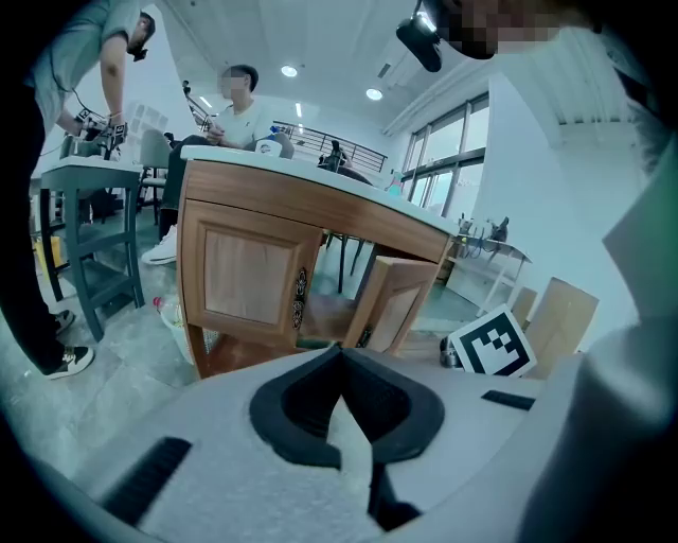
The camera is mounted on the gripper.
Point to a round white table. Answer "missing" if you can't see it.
missing
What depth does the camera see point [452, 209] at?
I'd estimate 283.7 cm.
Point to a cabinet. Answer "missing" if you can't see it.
[327, 316]
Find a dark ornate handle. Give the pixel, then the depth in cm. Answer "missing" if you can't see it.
[301, 303], 31.2 cm
